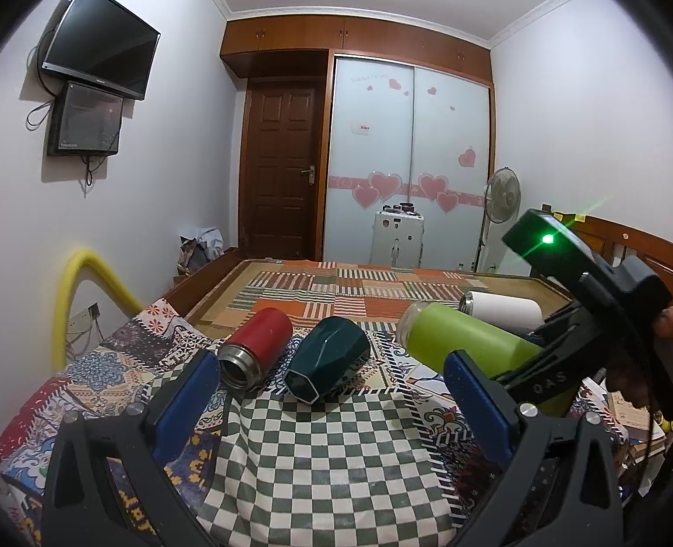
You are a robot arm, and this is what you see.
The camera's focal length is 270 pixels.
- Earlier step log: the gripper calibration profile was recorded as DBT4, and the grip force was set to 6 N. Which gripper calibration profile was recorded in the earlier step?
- The recorded gripper calibration profile was DBT4.
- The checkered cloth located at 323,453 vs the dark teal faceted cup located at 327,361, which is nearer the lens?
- the checkered cloth
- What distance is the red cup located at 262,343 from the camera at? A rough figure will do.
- 28 centimetres
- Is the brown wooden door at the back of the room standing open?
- No, the brown wooden door is closed.
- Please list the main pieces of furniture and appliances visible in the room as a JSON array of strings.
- ["bed", "wardrobe", "wall-mounted screen", "fan"]
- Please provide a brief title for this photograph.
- Gripper in a Bedroom
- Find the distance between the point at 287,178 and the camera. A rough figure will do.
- 268 centimetres
